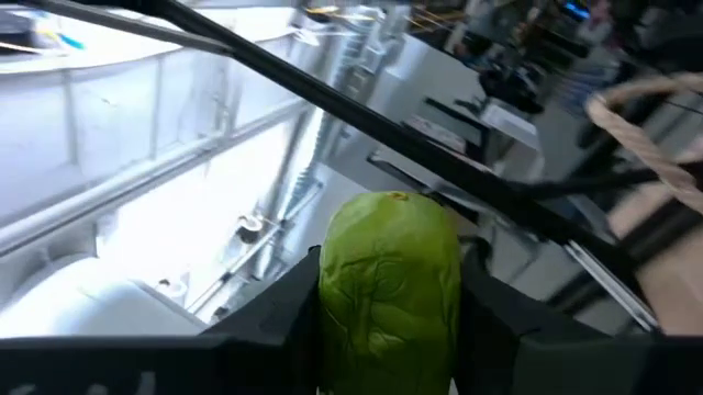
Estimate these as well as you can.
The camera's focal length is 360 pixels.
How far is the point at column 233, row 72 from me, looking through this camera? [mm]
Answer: Depth: 3259 mm.
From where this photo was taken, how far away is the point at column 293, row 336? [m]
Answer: Maybe 0.062 m.
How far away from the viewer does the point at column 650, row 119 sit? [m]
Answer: Estimated at 0.754 m.
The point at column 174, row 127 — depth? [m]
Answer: Depth: 3.007 m.
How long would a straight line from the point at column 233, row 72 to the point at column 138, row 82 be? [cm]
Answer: Close to 90.6 cm.
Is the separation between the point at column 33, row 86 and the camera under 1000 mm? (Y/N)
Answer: N
